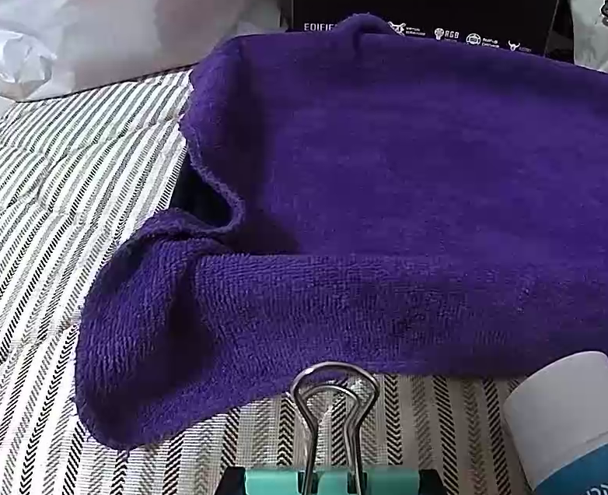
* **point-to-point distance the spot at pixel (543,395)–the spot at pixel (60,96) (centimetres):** 37
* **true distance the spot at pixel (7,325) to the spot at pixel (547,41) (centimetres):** 42
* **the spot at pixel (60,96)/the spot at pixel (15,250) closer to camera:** spot at pixel (15,250)
